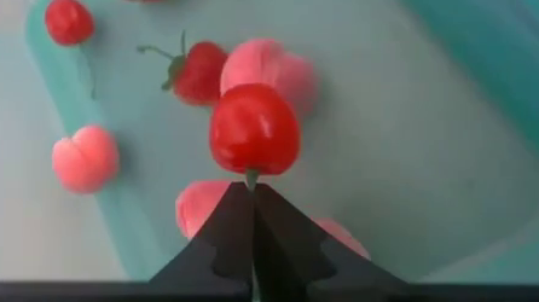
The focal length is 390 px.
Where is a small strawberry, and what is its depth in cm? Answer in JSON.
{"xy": [193, 80], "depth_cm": 15.9}
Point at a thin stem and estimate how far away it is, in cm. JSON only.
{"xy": [142, 48], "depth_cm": 19.3}
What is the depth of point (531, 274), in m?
0.11
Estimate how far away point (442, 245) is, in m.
0.12
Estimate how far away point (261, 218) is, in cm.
8.4
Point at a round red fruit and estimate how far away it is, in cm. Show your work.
Location: (69, 22)
Opposite edges: (49, 3), (85, 39)
Apparent size = √((85 − 49)² + (39 − 3)²) = 51 px
True size ≈ 2.5 cm
Depth = focal length × true size / apparent size = 390 × 2.5 / 51 = 19.1 cm
